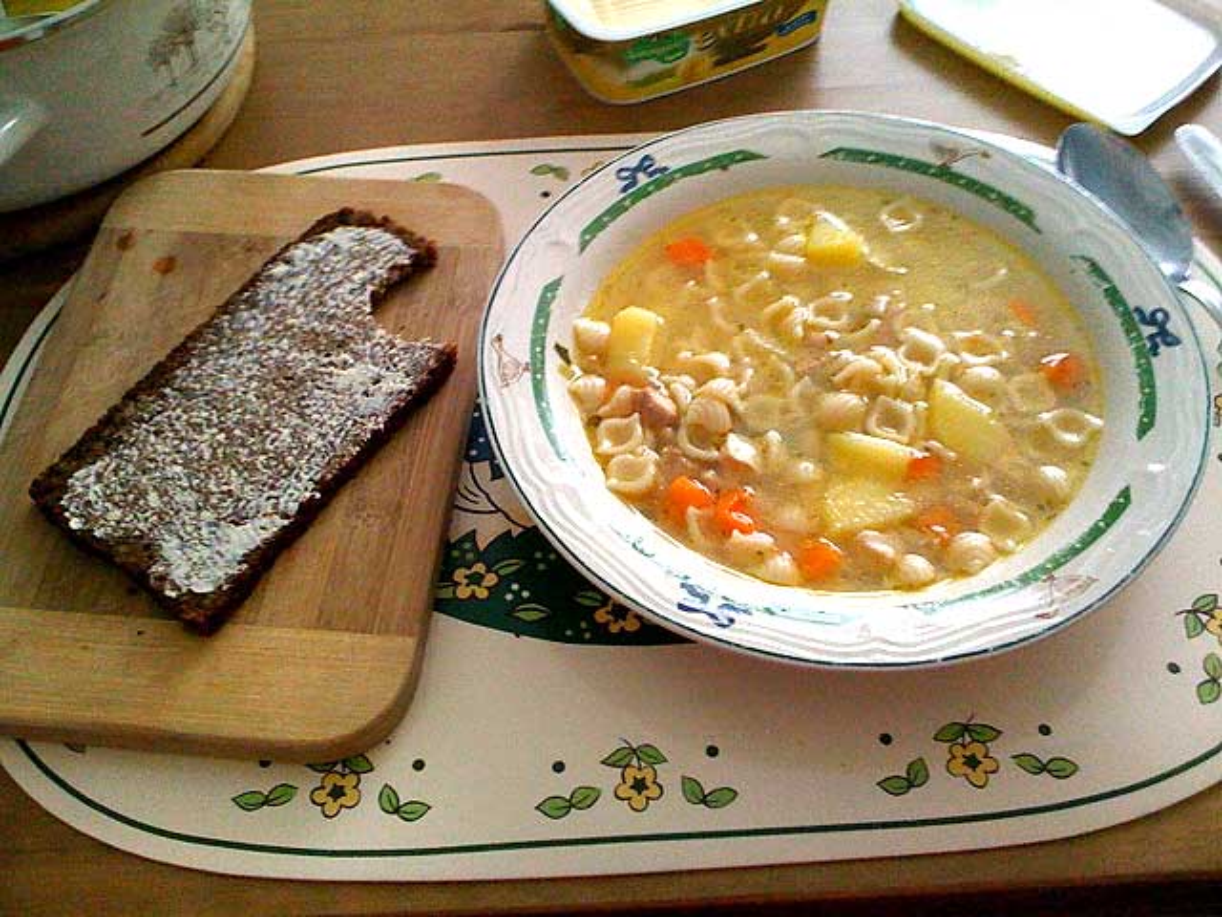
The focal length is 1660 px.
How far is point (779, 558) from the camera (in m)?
0.513
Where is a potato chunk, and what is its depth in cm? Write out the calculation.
Position in the image: (867, 455)
Endpoints: (823, 446), (915, 457)
Span in the image = √((915 − 823)² + (457 − 446)²) = 93 px
Actual span ≈ 3.0 cm
Distance = focal length × actual span / span in the image = 1660 × 3.0 / 93 = 53.5 cm
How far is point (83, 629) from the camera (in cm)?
51.5
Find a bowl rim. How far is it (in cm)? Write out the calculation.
Position in the image: (856, 665)
Endpoints: (478, 362), (1205, 442)
Span in the image = √((1205 − 478)² + (442 − 362)²) = 731 px
Actual span ≈ 21.1 cm
Distance = focal length × actual span / span in the image = 1660 × 21.1 / 731 = 47.9 cm
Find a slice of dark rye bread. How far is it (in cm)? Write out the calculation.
Position in the image: (249, 423)
Endpoints: (115, 560), (424, 239)
Span in the image = √((424 − 115)² + (560 − 239)²) = 446 px
Actual span ≈ 14.7 cm
Distance = focal length × actual span / span in the image = 1660 × 14.7 / 446 = 54.7 cm
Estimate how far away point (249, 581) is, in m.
0.517
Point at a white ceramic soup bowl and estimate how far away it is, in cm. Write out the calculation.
Position in the image: (806, 616)
Endpoints: (480, 346), (1201, 438)
Span in the image = √((1201 − 480)² + (438 − 346)²) = 727 px
Actual span ≈ 23.2 cm
Distance = focal length × actual span / span in the image = 1660 × 23.2 / 727 = 53.0 cm
